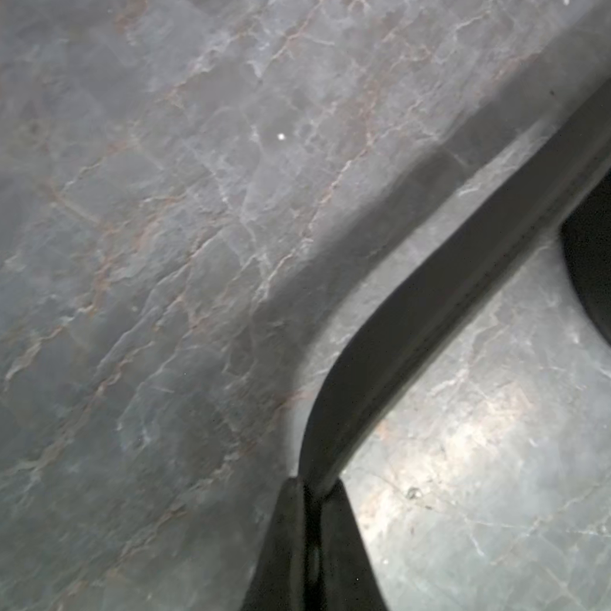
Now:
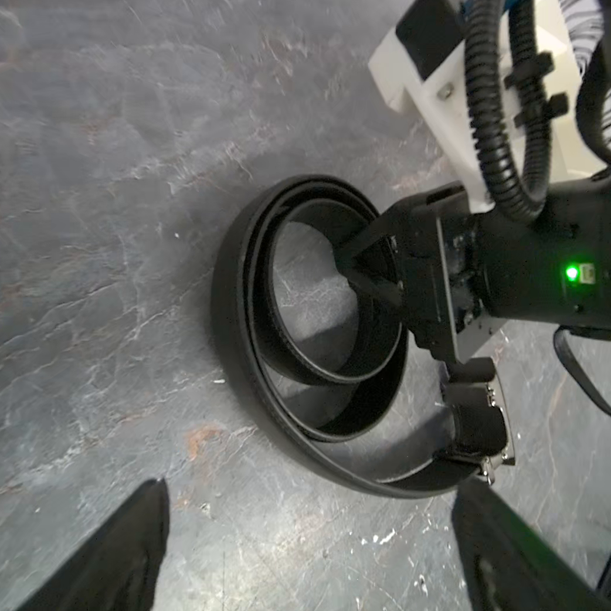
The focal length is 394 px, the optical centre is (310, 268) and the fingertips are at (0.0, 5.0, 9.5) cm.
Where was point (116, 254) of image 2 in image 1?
[209, 190]
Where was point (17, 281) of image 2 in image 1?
[104, 264]
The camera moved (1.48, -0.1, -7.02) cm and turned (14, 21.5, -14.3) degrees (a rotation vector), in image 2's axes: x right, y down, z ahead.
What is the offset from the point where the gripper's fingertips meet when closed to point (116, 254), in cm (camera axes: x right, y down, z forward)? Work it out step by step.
Same point in image 1: (209, 190)
Lens distortion: small
With the camera's turn undone = (209, 190) rotated by (-14, -21.5, 14.3) degrees = (48, 236)
Parallax in x = 48 - 116 = -68 px
Pixels from centre = 48 - 310 = -262 px
Depth = (focal length * move right - pixels from centre * move ahead) / parallax = (394 * 1.48 - (-262) * (-7.02)) / (-68) = (583.12 - 1839.24) / (-68) = -1256.12 / (-68) = 18.5 cm
Right of the camera = (x - centre x) * depth / focal length = (116 - 310) * 18.5 / 394 = -9.1 cm
Down from the camera = (y - centre y) * depth / focal length = (254 - 268) * 18.5 / 394 = -0.7 cm
From the fingertips = (right, down, depth) - fingertips = (-9.1, -0.7, 18.5) - (0.0, 5.0, 9.5) = (-9.1, -5.7, 9.0) cm
Between the fingers? no
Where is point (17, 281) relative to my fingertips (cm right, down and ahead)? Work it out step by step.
Same point in image 1: (104, 264)
Lens distortion: small
With the camera's turn undone = (104, 264) rotated by (-14, -21.5, 14.3) degrees = (-151, 284)
Parallax in x = -151 - 17 = -168 px
Pixels from centre = -151 - 310 = -461 px
Depth = (focal length * move right - pixels from centre * move ahead) / parallax = (394 * 1.48 - (-461) * (-7.02)) / (-168) = (583.12 - 3236.22) / (-168) = -2653.1 / (-168) = 15.8 cm
Right of the camera = (x - centre x) * depth / focal length = (17 - 310) * 15.8 / 394 = -11.7 cm
Down from the camera = (y - centre y) * depth / focal length = (281 - 268) * 15.8 / 394 = 0.5 cm
From the fingertips = (right, down, depth) - fingertips = (-11.7, 0.5, 15.8) - (0.0, 5.0, 9.5) = (-11.7, -4.5, 6.3) cm
Between the fingers? no
